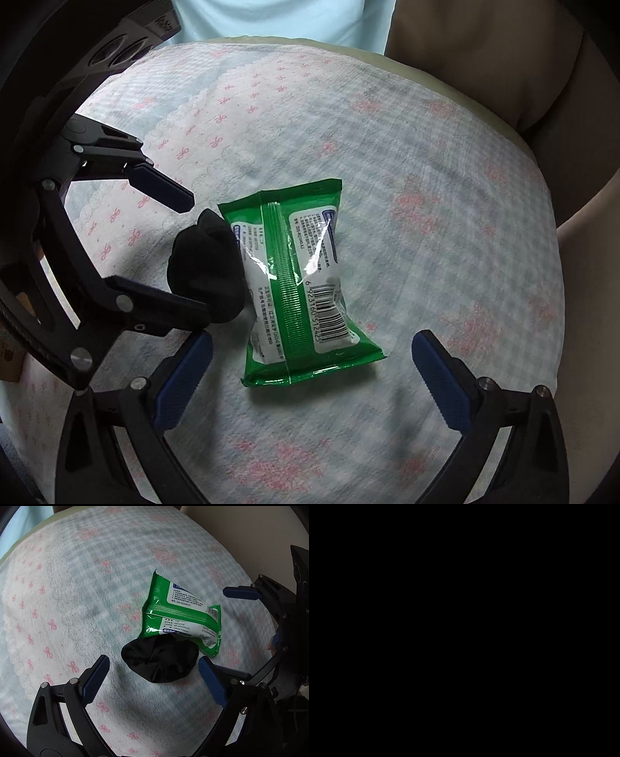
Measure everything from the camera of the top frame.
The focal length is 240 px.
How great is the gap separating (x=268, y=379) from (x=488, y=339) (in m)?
0.157

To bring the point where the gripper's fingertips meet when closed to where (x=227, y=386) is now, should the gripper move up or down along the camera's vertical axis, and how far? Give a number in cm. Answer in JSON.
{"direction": "down", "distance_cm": 3.7}

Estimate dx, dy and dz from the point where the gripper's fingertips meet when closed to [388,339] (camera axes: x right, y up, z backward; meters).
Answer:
(0.048, -0.009, -0.009)

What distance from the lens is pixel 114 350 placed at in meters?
0.128

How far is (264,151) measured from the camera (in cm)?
19.7

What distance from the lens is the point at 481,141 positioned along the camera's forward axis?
8.79 inches

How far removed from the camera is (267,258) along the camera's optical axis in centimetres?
11.4

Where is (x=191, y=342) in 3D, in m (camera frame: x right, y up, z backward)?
(-0.055, -0.035, -0.096)

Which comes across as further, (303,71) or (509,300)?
(303,71)

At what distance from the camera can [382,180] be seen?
18.6cm

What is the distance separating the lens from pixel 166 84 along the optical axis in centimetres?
27.5

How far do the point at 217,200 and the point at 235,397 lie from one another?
0.478ft

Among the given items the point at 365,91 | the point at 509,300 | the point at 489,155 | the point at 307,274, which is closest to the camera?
the point at 307,274

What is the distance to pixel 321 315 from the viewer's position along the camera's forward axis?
0.107 metres

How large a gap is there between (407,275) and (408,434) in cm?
10.8

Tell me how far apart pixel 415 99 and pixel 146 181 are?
331mm

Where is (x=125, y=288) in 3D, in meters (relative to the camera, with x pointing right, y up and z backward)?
(-0.066, -0.008, -0.066)

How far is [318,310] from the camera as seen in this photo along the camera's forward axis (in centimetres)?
10.7

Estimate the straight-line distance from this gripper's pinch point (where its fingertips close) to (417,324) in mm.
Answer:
69

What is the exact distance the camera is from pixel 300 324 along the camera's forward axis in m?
0.106

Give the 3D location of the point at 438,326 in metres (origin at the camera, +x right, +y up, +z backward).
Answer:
(0.086, -0.041, -0.140)

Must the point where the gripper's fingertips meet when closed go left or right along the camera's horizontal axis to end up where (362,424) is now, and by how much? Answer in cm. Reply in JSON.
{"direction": "right", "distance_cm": 2.9}

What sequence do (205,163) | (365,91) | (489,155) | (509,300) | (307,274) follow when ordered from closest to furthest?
1. (307,274)
2. (509,300)
3. (205,163)
4. (489,155)
5. (365,91)

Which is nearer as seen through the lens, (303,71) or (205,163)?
(205,163)

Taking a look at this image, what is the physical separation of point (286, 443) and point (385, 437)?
0.197ft

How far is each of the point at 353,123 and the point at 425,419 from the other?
0.267 meters

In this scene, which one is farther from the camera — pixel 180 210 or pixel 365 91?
pixel 365 91
